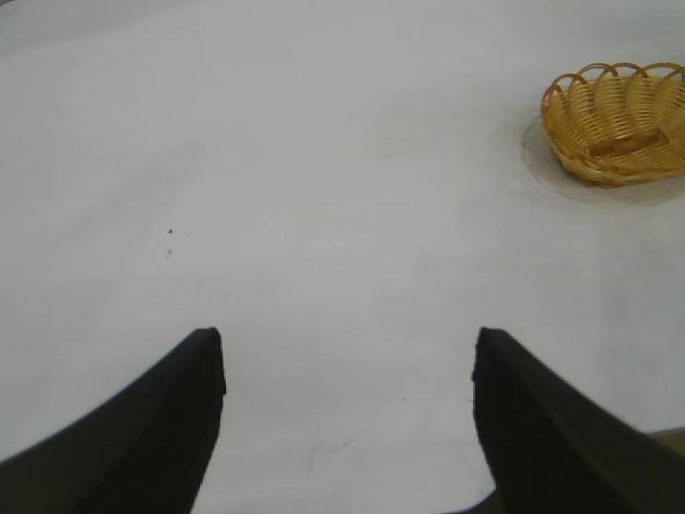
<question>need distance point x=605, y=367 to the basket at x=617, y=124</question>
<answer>about 223 mm</answer>
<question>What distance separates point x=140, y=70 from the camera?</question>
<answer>about 537 mm</answer>
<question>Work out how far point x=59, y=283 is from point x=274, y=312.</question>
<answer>about 156 mm</answer>
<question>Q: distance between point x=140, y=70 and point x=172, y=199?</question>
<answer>about 172 mm</answer>
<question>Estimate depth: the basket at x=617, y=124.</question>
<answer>about 479 mm</answer>
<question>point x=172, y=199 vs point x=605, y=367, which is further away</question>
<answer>point x=172, y=199</answer>
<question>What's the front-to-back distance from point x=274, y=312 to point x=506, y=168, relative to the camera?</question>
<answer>about 84 mm</answer>
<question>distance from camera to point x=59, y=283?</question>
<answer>about 398 mm</answer>
